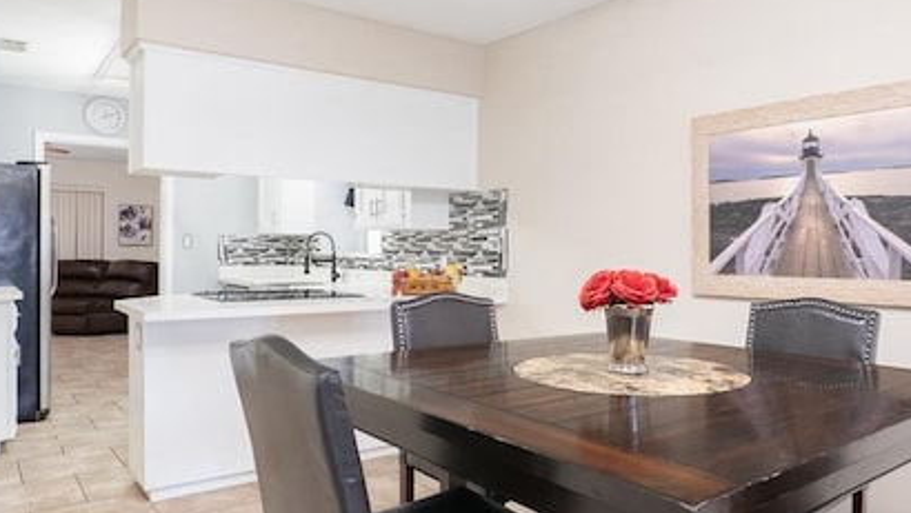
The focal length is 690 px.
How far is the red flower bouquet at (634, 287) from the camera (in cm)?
174.3
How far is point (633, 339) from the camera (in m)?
1.794
